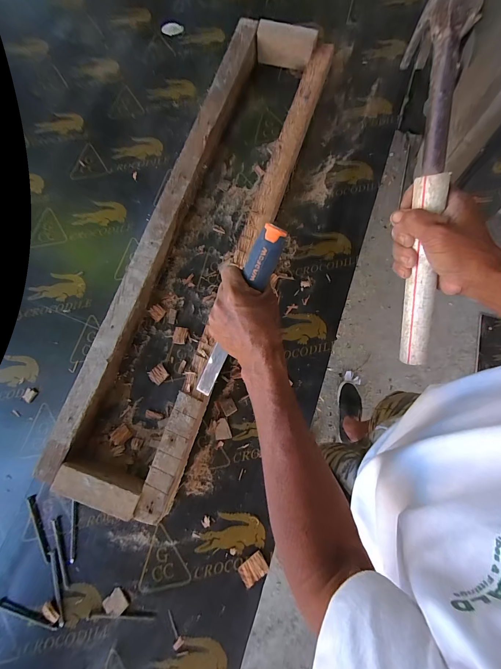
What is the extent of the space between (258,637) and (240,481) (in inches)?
41.99

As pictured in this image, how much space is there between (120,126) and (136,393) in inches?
22.26

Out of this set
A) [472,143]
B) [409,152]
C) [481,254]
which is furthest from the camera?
[409,152]

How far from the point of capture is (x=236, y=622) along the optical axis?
0.42 m

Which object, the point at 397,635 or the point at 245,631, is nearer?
the point at 397,635

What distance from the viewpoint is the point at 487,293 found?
11.92 inches

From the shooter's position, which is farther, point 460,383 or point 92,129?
point 92,129

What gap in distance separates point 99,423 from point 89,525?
0.509ft

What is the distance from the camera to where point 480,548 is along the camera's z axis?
0.580ft

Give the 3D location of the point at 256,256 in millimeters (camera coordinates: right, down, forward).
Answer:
(7, -88, 329)

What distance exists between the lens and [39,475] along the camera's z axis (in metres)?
0.42

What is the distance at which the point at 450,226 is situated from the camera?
0.29m

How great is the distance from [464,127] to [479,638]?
65.22 inches

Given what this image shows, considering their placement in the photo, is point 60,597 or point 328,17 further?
point 328,17

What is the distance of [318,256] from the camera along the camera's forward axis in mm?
542

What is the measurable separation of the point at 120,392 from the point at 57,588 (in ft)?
0.96

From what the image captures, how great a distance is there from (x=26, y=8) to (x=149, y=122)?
1.416 feet

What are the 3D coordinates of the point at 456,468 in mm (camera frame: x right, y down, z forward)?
(184, 120, 258)

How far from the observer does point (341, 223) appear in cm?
56.6

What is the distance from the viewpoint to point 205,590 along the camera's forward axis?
16.76 inches

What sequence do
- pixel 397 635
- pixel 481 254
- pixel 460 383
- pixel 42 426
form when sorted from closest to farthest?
1. pixel 397 635
2. pixel 481 254
3. pixel 460 383
4. pixel 42 426

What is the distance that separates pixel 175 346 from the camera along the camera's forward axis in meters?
0.50

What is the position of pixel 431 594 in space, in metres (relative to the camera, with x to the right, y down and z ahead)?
(0.106, 0.153, 0.169)
